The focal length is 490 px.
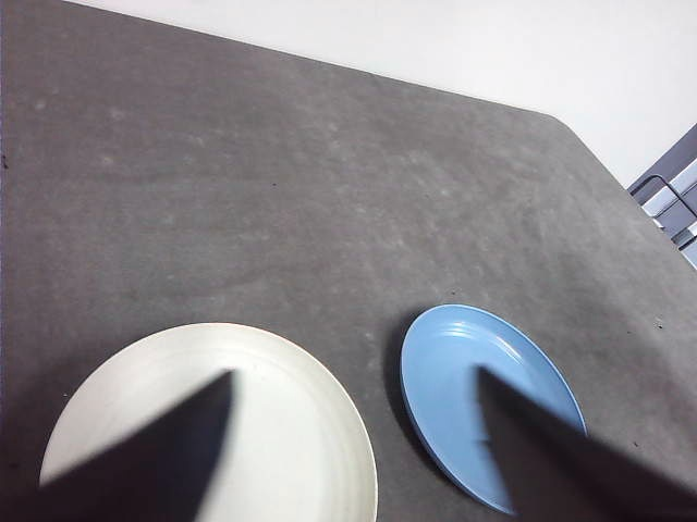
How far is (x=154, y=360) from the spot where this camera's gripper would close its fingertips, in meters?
0.255

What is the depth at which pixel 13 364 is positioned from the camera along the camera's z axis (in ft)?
1.009

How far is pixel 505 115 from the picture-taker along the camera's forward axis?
979 millimetres

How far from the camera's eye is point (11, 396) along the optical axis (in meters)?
0.297

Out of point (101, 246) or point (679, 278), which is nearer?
point (101, 246)

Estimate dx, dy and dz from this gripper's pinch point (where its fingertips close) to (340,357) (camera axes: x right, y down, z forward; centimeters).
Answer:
(-1.5, 5.3, 30.1)

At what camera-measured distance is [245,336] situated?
1.215 feet

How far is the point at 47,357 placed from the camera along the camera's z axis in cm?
32.0

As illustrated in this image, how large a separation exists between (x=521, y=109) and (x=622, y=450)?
2.446ft

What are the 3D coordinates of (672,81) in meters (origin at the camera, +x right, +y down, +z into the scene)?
(0.752, -0.432, 1.182)

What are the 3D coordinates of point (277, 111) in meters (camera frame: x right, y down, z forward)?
(-0.100, -0.189, 0.623)

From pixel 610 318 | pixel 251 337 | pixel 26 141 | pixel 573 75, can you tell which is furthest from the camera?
pixel 573 75

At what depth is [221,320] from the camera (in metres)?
0.396

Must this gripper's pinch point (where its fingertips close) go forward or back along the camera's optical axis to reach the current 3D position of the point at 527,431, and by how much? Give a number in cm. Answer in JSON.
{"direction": "back", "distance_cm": 3.5}

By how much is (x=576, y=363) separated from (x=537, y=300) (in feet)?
0.288

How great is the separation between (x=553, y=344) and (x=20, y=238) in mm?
532

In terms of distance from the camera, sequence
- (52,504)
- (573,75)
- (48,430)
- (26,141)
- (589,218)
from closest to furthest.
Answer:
1. (52,504)
2. (48,430)
3. (26,141)
4. (589,218)
5. (573,75)

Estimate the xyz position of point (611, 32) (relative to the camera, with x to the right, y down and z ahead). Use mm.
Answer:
(496, -449, 968)

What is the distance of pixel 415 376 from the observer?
0.431 m

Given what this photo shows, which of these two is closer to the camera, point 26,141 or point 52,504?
point 52,504

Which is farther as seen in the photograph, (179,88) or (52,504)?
(179,88)

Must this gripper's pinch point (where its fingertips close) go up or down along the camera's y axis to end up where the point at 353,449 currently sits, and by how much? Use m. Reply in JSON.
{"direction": "down", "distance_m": 0.108}

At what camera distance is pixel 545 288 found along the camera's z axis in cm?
64.5

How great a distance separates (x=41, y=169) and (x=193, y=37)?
1.055 ft

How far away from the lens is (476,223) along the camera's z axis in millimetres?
673

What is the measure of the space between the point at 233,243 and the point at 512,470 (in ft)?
1.265

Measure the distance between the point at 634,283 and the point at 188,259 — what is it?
67.3 centimetres
